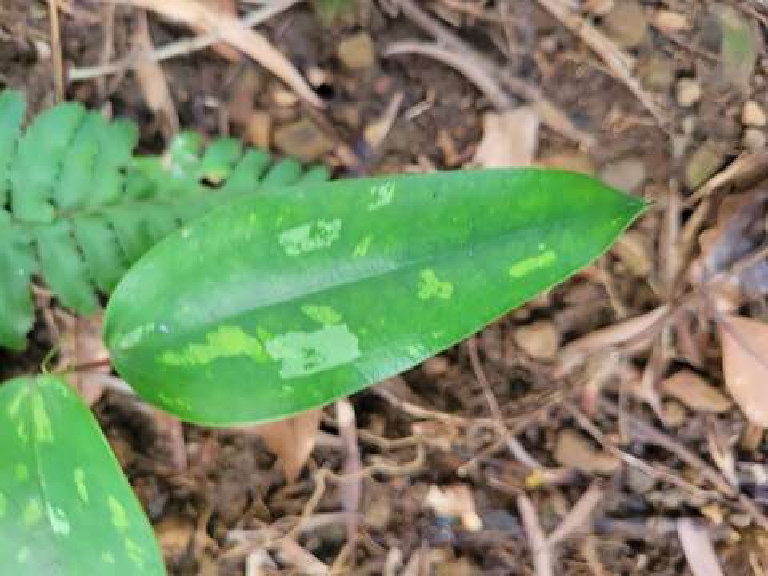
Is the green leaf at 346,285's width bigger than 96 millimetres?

No.

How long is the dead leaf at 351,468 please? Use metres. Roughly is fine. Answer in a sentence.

Physically, the dead leaf at 351,468 is about 0.04 metres in length.

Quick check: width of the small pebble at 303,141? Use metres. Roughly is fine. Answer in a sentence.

Measured across, the small pebble at 303,141 comes to 0.01 metres.

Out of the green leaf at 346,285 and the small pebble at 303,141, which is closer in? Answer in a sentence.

When the green leaf at 346,285 and the small pebble at 303,141 are compared by distance to the camera, the closer is the green leaf.

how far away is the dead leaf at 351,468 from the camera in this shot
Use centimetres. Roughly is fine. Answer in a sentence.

The dead leaf at 351,468 has a depth from the camera of 40 centimetres.

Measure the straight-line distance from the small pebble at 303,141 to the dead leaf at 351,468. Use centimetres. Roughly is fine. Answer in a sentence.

Measured in 3D, the distance from the small pebble at 303,141 to the dead leaf at 351,468 is 9 centimetres.

